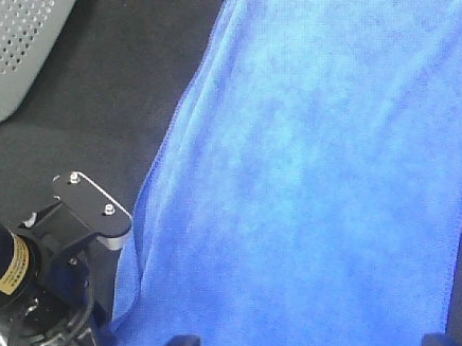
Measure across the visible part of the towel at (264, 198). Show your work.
True span ≈ 31.1 cm
Opposite edges: (148, 178), (459, 234)
Span in the image = √((459 − 148)² + (234 − 178)²) = 316 px
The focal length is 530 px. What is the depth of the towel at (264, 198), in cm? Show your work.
Distance = focal length × true span ÷ span in the image = 530 × 31.1 ÷ 316 = 52.2 cm
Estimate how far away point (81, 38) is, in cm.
62.6
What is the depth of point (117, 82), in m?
0.59
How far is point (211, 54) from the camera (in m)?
0.57
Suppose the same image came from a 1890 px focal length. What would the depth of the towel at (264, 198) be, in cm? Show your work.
Distance = focal length × true span ÷ span in the image = 1890 × 31.1 ÷ 316 = 186.0 cm
